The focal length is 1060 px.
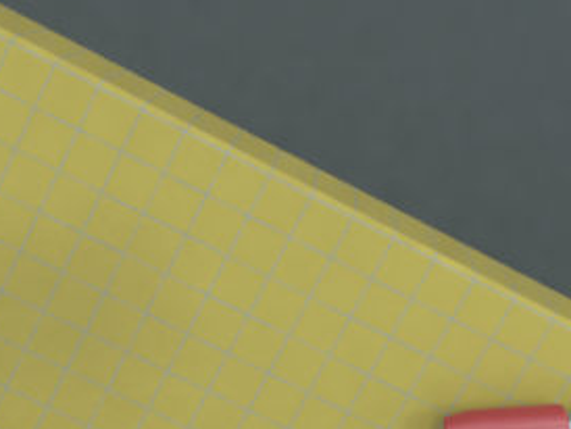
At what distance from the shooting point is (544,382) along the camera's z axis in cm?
24.3

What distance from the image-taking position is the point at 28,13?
86.4 centimetres

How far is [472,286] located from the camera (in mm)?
239

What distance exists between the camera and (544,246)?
88.2 cm
